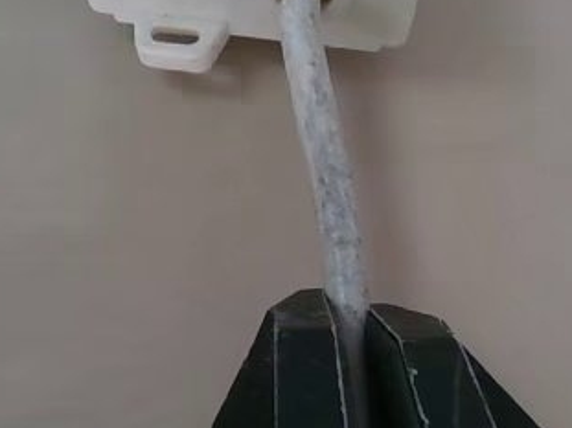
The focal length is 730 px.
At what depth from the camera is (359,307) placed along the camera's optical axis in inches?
3.55

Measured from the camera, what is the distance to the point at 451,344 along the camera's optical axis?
0.245ft

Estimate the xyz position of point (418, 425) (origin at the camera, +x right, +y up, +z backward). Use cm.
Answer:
(1.2, -2.0, -6.7)

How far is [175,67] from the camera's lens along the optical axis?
12.9cm

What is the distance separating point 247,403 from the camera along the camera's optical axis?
68mm

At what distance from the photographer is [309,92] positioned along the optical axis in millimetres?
111

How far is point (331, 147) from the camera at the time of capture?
10.8 cm

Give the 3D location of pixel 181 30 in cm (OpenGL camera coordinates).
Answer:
(-1.8, 3.2, -12.7)

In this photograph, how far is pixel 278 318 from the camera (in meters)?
0.079

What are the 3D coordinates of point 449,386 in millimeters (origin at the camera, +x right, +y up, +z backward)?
(16, -17, -70)

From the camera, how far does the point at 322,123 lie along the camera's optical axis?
10.9 centimetres

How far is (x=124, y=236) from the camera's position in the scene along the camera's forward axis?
0.138m
